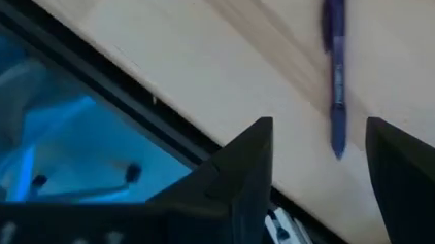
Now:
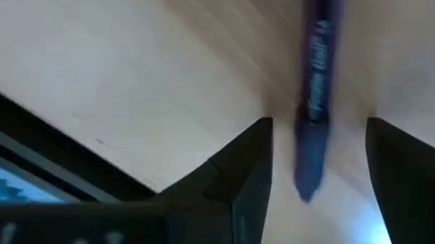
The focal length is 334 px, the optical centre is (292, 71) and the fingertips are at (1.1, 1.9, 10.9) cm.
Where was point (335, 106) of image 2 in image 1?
[347, 101]
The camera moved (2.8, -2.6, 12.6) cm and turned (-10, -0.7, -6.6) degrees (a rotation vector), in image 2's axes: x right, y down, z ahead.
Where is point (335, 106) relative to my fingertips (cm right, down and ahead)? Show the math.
In image 1: (347, 101)
Lens distortion: small
With the camera's turn undone = (347, 101) rotated by (10, 0.7, 6.6) degrees = (351, 49)
Shift in y = 49 - 106 = -57 px
Pixels from centre = 49 - 71 = -22 px
Depth = (focal length * move down - pixels from centre * move ahead) / shift = (334 * (-2.6) - (-22) * 12.6) / (-57) = (-868.4 - (-277.2)) / (-57) = -591.2 / (-57) = 10.4 cm
Right of the camera = (x - centre x) * depth / focal length = (335 - 292) * 10.4 / 334 = 1.3 cm
Down from the camera = (y - centre y) * depth / focal length = (106 - 71) * 10.4 / 334 = 1.1 cm
Offset = (right, down, depth) - fingertips = (1.3, 1.1, 10.4) - (1.1, 1.9, 10.9) = (0.2, -0.8, -0.5) cm
Between the fingers? yes
